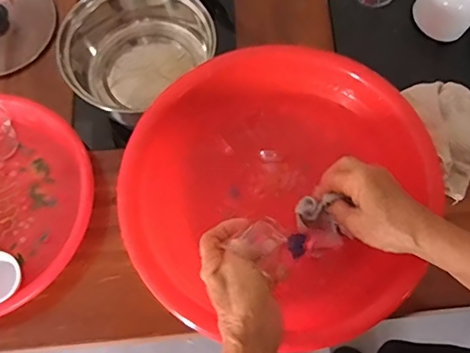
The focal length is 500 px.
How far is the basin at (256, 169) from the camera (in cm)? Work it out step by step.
Opposite edges: (117, 198), (445, 198)
Real size ≈ 33.9 cm
Size in pixels = 445 - 117 = 328 px
Distance from the camera = focal length * real size / size in pixels = 500 * 33.9 / 328 = 51.7 cm
